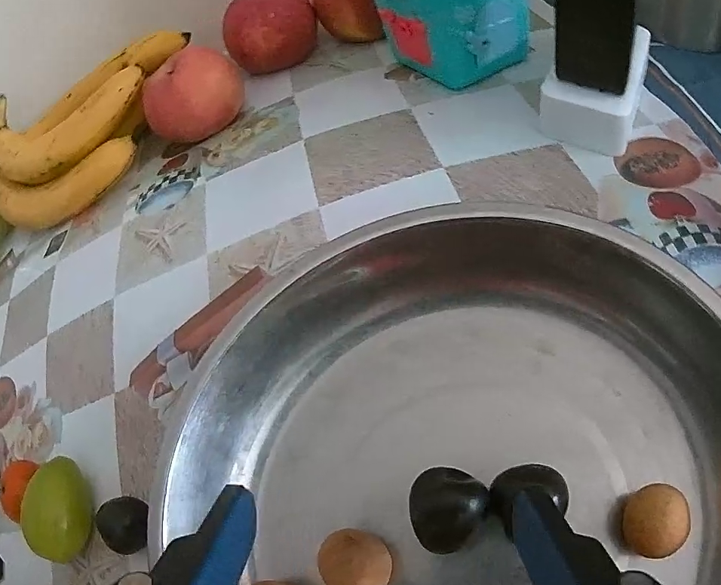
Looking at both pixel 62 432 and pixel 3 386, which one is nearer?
pixel 62 432

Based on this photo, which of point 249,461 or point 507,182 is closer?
point 249,461

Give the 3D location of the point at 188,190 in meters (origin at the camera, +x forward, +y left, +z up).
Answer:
(0.280, 0.110, 0.069)

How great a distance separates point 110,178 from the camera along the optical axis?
304mm

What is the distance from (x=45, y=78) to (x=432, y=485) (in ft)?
1.59

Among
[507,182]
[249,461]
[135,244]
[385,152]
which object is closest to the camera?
[249,461]

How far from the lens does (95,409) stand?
218 millimetres

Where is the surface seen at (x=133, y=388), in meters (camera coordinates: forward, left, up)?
(0.216, 0.118, -0.046)

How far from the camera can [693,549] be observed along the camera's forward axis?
0.372 feet

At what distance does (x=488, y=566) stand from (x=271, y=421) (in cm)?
10.2

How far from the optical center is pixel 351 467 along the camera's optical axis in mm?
168

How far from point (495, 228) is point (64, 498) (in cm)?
22.4

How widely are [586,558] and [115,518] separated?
0.18 meters

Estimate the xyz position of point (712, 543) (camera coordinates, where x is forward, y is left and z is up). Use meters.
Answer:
(0.110, -0.126, -0.082)

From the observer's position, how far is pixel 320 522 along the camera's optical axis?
0.522 ft

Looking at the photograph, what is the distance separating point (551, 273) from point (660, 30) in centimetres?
26.1

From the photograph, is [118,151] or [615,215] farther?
[118,151]

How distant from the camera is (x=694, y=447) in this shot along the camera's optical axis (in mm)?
130

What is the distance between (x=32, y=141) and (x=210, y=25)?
18.3 cm

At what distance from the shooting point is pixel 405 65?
11.50 inches

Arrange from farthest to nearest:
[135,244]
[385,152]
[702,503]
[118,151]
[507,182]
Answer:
1. [118,151]
2. [135,244]
3. [385,152]
4. [507,182]
5. [702,503]

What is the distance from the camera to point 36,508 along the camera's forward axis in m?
0.16

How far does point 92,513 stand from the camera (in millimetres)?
184
